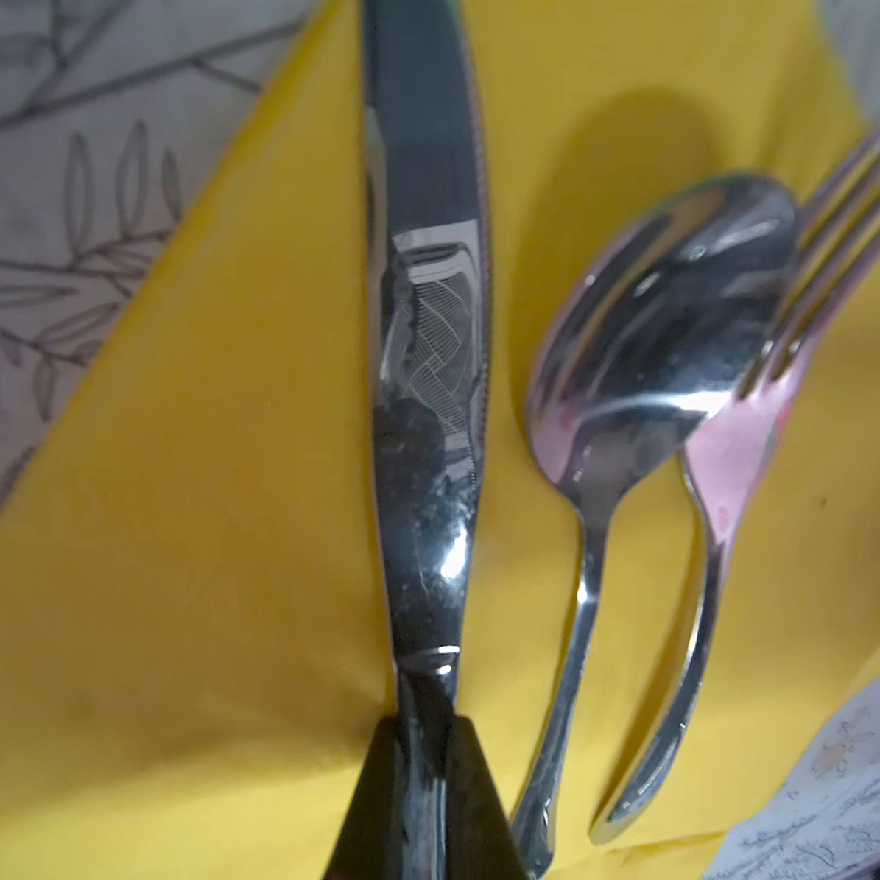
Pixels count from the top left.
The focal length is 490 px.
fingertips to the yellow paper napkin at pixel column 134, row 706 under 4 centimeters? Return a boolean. false
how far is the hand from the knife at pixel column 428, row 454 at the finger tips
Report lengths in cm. 6 centimeters, roughly.
